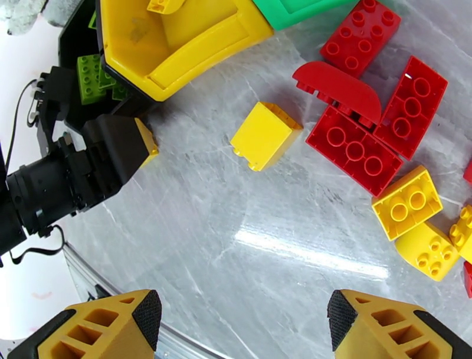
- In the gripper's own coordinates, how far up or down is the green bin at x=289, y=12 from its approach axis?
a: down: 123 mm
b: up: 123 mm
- b: up: 123 mm
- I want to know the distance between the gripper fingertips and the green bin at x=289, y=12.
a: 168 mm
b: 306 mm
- a: 168 mm
